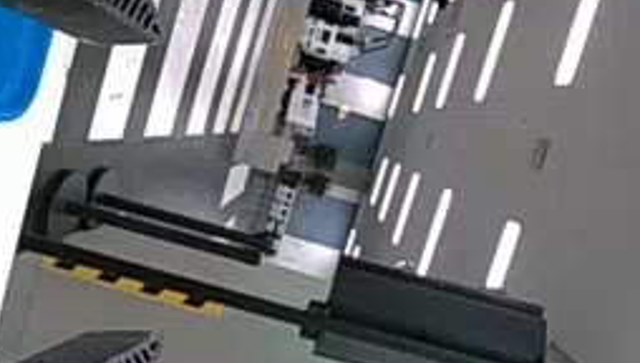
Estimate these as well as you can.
The spot at <399, 56> lies at roughly 8.69 m from the camera.
From the camera's viewpoint, the closer of the spot at <555, 190> and the spot at <180, 44> is the spot at <180, 44>.
From where the picture was taken, the spot at <288, 218> is about 8.68 m away.
The distance between the lens and the spot at <185, 356> is 2.21 m.
The Euclidean distance from the spot at <180, 44> to the spot at <74, 144> measures 1.02 m.
